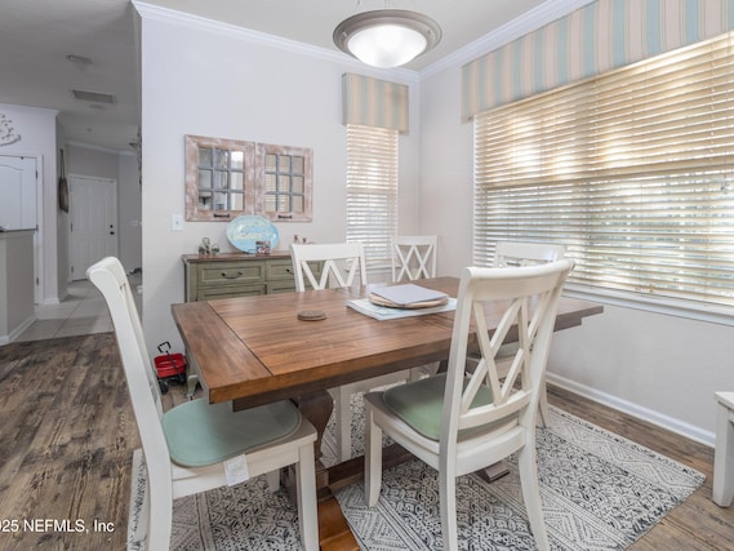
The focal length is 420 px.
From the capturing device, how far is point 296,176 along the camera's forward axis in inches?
140

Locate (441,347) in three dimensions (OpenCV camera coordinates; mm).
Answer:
(224, 215, 1240)

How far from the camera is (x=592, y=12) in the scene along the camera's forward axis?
8.08ft

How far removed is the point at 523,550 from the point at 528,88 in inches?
109

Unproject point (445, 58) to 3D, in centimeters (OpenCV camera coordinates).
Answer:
(70, -191, 366)

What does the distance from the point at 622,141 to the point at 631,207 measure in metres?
0.39

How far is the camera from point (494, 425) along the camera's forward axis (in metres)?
1.32

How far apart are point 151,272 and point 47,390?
99 cm

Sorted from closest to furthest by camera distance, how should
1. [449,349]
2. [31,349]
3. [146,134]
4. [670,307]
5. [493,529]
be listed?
[449,349], [493,529], [670,307], [146,134], [31,349]

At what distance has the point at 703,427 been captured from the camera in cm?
207

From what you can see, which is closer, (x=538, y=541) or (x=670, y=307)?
(x=538, y=541)

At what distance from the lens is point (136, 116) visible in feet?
19.3

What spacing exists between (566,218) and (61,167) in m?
7.00

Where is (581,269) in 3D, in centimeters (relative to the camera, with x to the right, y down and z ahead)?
(138, -4, 265)

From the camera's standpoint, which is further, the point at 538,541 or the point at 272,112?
the point at 272,112

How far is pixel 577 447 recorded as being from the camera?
2043mm

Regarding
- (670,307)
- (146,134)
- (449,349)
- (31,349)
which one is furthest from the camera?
(31,349)

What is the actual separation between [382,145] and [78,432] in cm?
316

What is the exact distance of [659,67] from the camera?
218 cm

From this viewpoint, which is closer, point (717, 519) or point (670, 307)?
point (717, 519)

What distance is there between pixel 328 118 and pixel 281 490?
296 cm

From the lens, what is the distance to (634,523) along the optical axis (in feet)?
4.95

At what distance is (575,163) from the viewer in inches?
104
